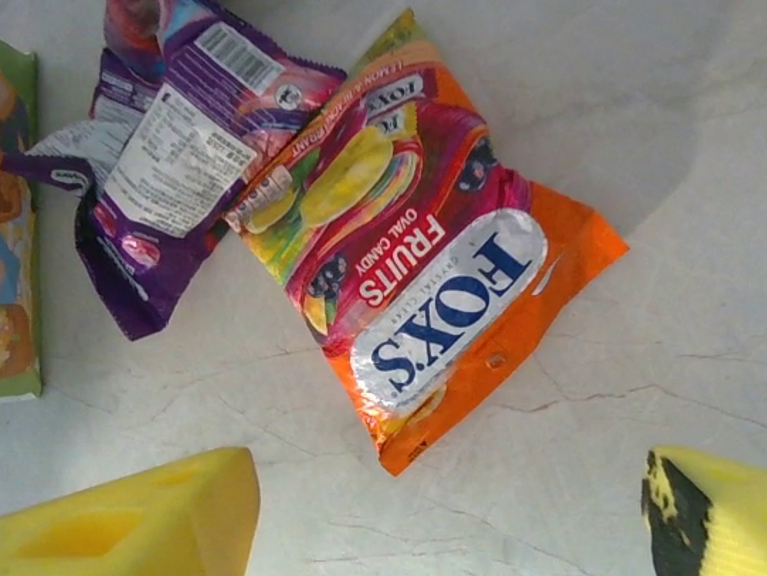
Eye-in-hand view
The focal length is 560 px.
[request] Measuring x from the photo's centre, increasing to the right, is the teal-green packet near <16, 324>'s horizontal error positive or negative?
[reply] Negative
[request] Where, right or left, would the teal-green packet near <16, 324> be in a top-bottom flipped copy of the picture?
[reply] Left
